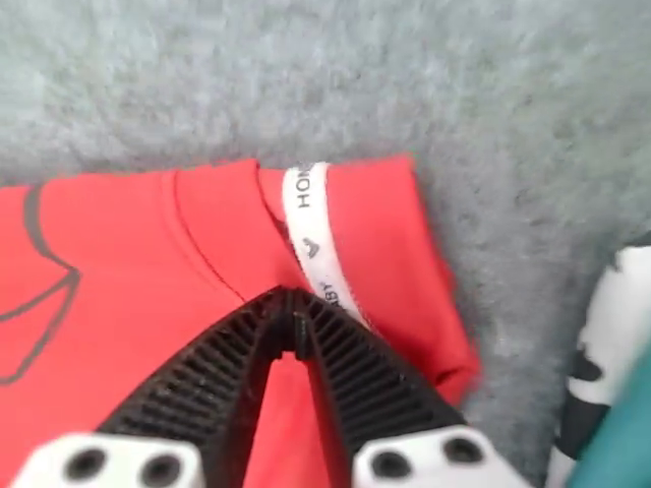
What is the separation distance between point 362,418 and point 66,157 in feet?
0.340

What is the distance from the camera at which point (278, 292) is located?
0.125 m

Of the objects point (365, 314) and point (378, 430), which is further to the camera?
point (365, 314)

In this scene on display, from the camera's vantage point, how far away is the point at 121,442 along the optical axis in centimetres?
7.5

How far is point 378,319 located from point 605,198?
0.222 feet

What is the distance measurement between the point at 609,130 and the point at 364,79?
63 mm

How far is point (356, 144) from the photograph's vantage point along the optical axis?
0.400ft

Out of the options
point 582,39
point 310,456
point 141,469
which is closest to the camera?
point 141,469

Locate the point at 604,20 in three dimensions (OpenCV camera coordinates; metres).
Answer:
(0.068, -0.052, 0.111)

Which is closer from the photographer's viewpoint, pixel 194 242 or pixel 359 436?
pixel 359 436

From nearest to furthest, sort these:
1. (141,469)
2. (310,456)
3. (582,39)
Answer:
(141,469), (582,39), (310,456)

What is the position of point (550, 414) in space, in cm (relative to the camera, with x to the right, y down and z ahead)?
(7.0, 5.3, 14.2)

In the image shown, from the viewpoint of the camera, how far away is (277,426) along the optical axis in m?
0.144

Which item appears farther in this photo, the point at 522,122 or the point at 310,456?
the point at 310,456

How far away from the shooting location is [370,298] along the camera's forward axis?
0.125 meters

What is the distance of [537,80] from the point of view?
0.378 feet

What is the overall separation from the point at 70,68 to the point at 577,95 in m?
0.129

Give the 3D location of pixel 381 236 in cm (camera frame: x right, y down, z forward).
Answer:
(1.6, -0.1, 12.0)

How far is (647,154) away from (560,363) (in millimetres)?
63

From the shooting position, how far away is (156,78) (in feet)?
0.394

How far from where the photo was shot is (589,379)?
0.415 ft

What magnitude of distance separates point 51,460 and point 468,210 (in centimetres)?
10.6

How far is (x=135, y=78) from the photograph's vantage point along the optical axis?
120 millimetres
